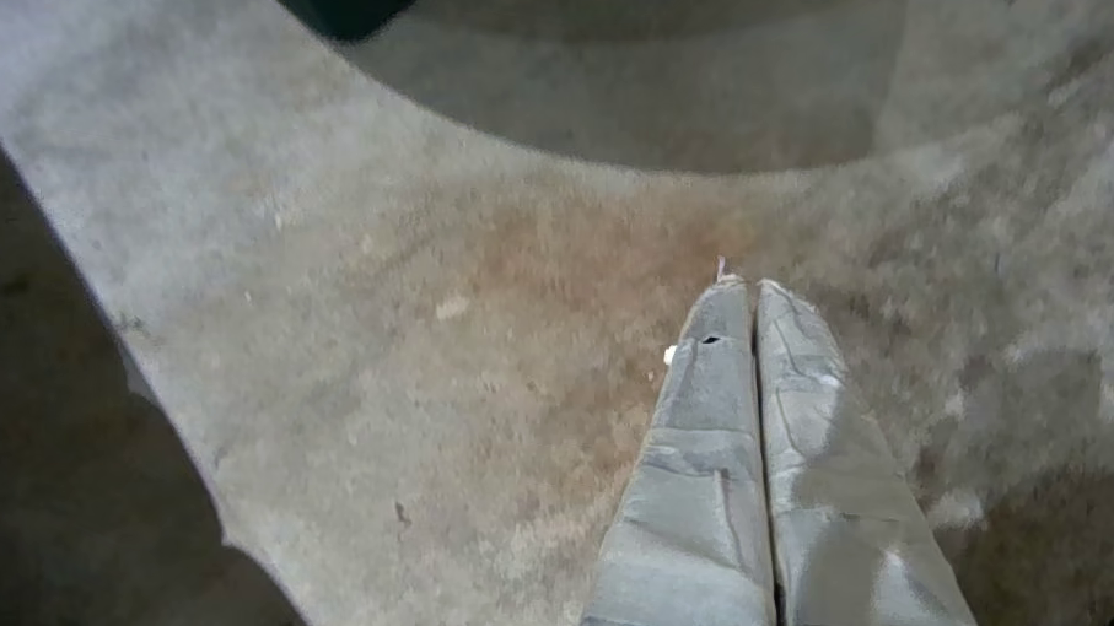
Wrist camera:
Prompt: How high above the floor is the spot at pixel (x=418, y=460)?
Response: 0.000m

